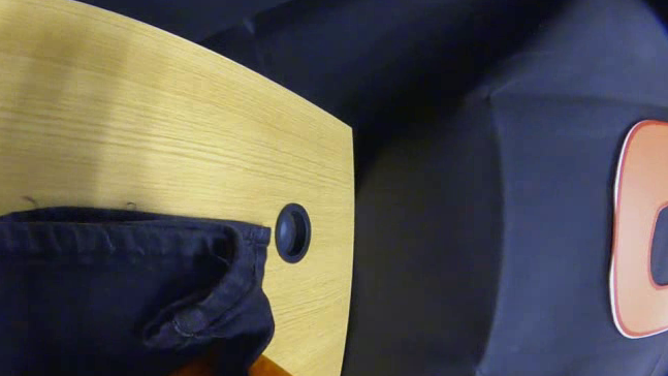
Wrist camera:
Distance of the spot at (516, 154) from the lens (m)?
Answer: The camera is 0.260 metres from the spot at (516, 154).
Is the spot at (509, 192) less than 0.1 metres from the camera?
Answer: no
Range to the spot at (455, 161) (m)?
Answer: It's roughly 0.297 metres from the lens.
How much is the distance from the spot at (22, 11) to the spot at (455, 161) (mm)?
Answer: My estimate is 344 millimetres.
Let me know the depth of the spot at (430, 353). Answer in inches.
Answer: Approximately 10.8 inches.
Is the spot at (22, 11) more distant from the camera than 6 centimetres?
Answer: yes
